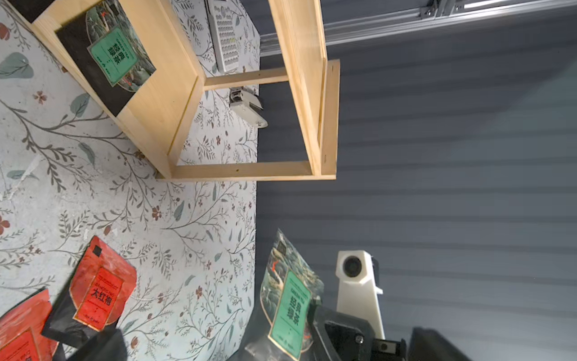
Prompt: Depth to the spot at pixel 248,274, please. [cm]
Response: That's 69.2 cm.

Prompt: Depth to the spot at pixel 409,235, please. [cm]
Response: That's 72.5 cm.

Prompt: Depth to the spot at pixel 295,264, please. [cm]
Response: That's 23.8 cm.

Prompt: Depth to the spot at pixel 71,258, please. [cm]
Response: That's 26.9 cm.

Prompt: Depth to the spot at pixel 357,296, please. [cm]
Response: That's 32.8 cm.

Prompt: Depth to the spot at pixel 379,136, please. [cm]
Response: That's 76.8 cm.

